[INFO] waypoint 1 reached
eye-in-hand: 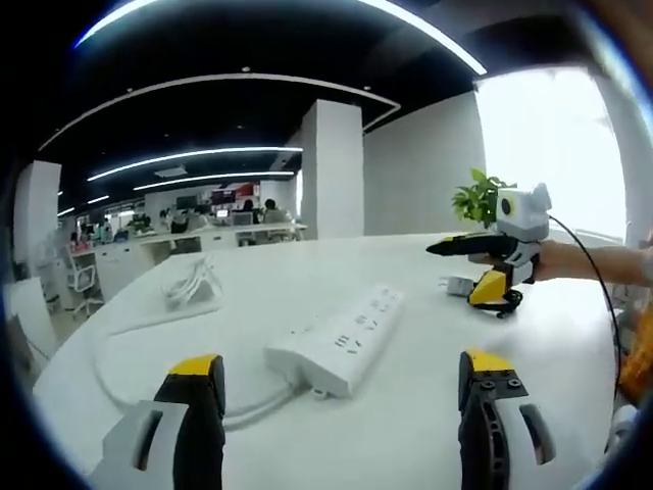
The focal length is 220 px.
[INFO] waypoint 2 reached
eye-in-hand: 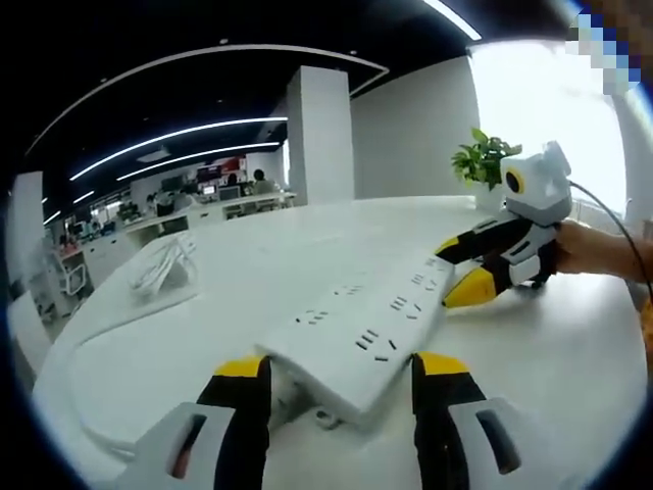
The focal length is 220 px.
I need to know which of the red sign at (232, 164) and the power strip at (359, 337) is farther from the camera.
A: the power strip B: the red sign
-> B: the red sign
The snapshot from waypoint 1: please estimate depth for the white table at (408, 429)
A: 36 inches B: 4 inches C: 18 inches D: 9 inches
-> B: 4 inches
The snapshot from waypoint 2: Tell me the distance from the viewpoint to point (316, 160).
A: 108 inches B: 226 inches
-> A: 108 inches
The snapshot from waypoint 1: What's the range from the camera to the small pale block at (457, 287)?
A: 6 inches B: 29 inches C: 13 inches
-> C: 13 inches
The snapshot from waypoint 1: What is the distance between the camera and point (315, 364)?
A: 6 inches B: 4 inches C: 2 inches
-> A: 6 inches
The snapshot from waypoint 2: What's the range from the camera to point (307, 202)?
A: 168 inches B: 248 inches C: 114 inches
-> C: 114 inches
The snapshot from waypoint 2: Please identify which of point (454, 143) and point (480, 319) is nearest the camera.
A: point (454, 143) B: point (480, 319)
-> B: point (480, 319)
